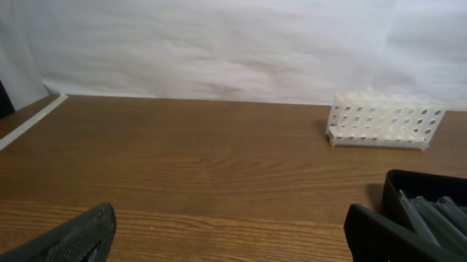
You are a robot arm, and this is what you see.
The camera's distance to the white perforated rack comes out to 43.3 centimetres.
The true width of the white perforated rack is 9.8 centimetres.
